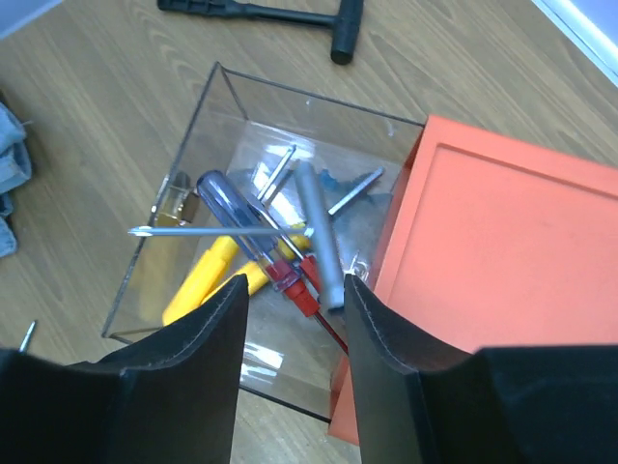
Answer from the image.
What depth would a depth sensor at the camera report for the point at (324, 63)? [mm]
Its depth is about 363 mm.
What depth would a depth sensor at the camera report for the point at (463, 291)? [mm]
Its depth is about 177 mm.
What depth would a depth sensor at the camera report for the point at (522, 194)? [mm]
Its depth is about 183 mm.
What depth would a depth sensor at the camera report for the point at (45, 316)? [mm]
Its depth is about 334 mm.
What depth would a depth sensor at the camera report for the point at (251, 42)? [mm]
Its depth is about 371 mm.
